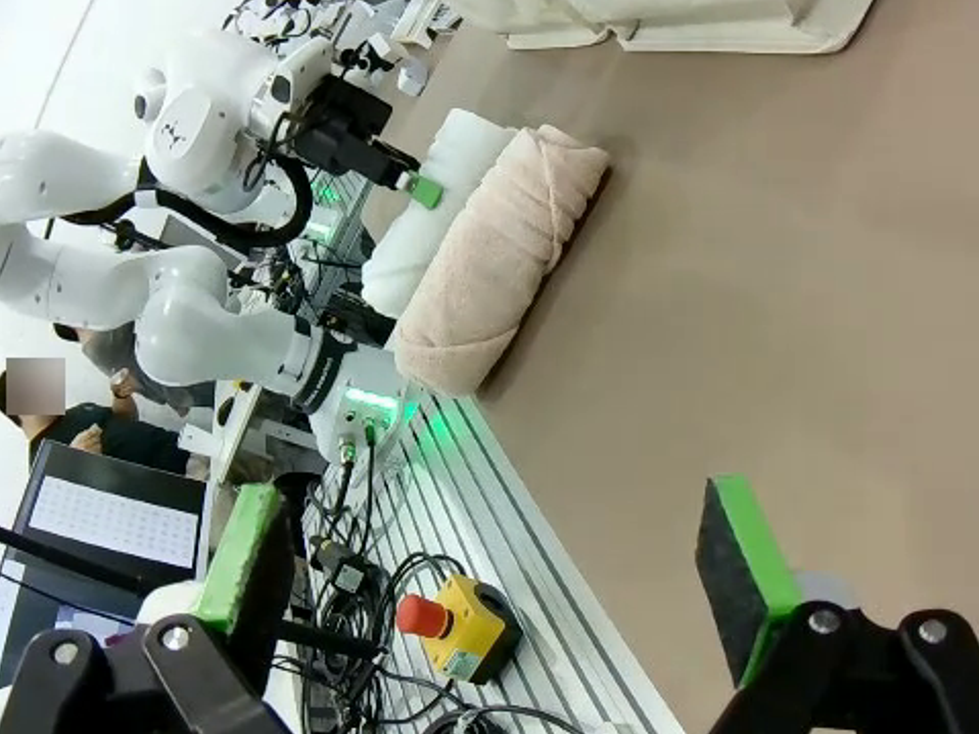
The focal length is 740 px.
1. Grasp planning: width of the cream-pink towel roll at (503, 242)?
78 mm
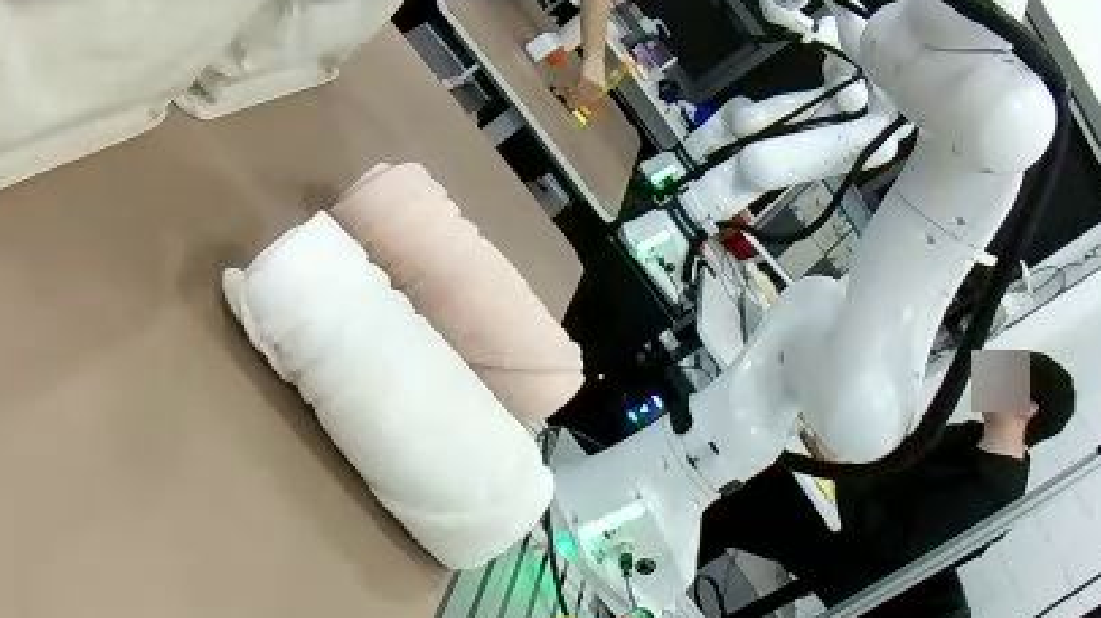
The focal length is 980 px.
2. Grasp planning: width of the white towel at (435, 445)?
82 mm
